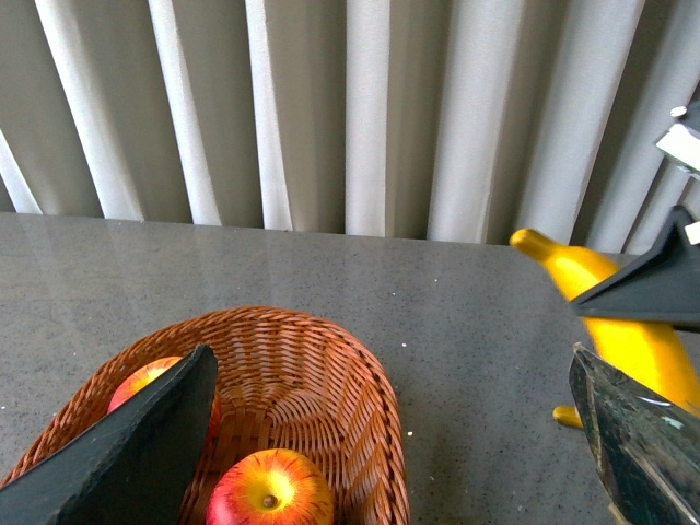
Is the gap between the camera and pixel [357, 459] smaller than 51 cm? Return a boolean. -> true
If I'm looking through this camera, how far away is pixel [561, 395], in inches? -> roughly 16.2 in
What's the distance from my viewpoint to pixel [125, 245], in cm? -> roughly 64.4 cm
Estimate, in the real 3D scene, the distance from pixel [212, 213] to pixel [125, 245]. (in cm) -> roughly 13.5 cm
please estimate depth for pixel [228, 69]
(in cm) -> roughly 59.2 cm
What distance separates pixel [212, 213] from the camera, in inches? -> roughly 26.9 in
